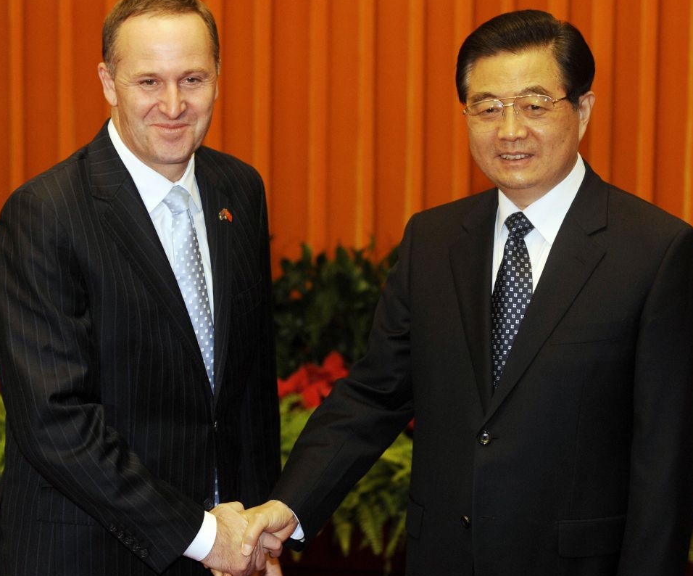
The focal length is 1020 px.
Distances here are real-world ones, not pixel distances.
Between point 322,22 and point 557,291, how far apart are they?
3.08 metres

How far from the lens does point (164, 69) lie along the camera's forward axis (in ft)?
6.53

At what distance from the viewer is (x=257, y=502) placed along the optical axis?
7.33ft

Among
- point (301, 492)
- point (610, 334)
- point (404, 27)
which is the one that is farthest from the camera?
point (404, 27)

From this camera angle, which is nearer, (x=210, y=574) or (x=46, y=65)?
(x=210, y=574)

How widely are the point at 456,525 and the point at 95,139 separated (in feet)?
3.47

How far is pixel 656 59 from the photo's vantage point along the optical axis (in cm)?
458

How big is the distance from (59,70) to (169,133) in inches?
124

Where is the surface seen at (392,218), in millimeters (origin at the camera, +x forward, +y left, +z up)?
(4804, -217, 327)

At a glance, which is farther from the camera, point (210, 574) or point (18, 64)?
point (18, 64)

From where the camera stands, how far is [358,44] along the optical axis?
185 inches

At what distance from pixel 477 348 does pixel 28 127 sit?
11.9 ft

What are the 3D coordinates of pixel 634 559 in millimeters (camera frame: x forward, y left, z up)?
(1826, -517, -487)

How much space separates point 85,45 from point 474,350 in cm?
350

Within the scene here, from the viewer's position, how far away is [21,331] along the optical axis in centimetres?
186

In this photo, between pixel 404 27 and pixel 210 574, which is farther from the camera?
pixel 404 27

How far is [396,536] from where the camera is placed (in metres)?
3.41

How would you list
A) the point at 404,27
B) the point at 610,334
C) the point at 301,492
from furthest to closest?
the point at 404,27 > the point at 301,492 > the point at 610,334

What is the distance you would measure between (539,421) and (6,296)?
40.0 inches

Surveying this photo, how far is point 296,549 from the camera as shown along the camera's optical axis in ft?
7.42

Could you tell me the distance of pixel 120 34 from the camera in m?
1.99

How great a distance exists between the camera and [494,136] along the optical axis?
1991mm

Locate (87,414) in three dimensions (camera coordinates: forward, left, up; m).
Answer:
(1.86, 0.47, -0.23)
